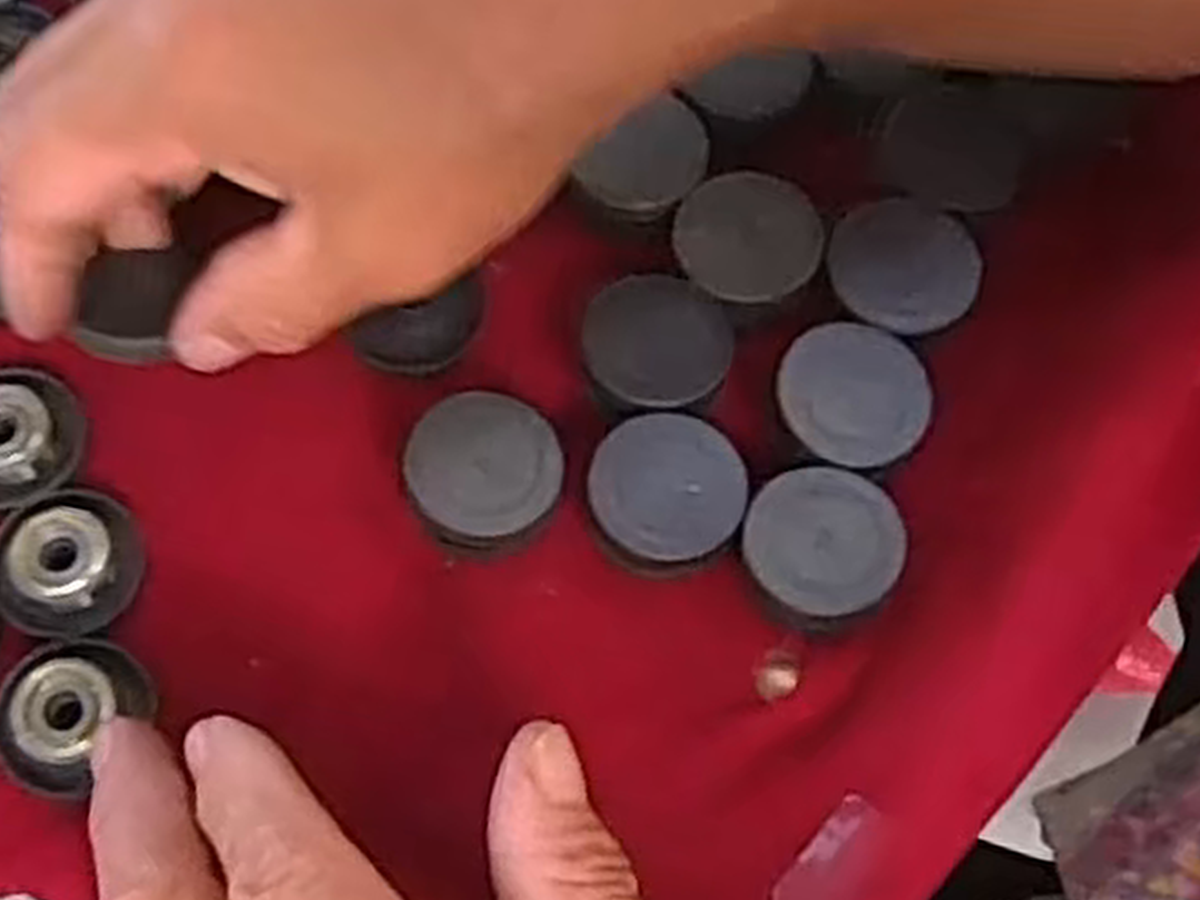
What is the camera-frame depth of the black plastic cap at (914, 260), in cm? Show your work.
Opposite edges: (824, 262), (984, 262)
Actual size across the view ~ 3.5 cm
Size in the image = 984 - 824 = 160 px
Focal length ~ 1410 px
Distance from the camera = focal length * actual size / size in the image = 1410 * 3.5 / 160 = 30.8 cm
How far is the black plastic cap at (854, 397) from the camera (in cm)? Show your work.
Opposite edges: (774, 396), (933, 396)
Actual size across the view ~ 3.4 cm
Size in the image = 933 - 774 = 159 px
Distance from the camera = focal length * actual size / size in the image = 1410 * 3.4 / 159 = 30.2 cm
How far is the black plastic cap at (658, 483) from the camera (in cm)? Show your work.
Opposite edges: (585, 492), (749, 492)
Actual size across the view ~ 3.5 cm
Size in the image = 749 - 585 = 164 px
Distance from the camera = focal length * actual size / size in the image = 1410 * 3.5 / 164 = 30.1 cm
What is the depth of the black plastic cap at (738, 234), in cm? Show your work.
Opposite edges: (670, 238), (825, 238)
Actual size across the view ~ 3.5 cm
Size in the image = 825 - 670 = 155 px
Distance from the camera = focal length * actual size / size in the image = 1410 * 3.5 / 155 = 31.8 cm
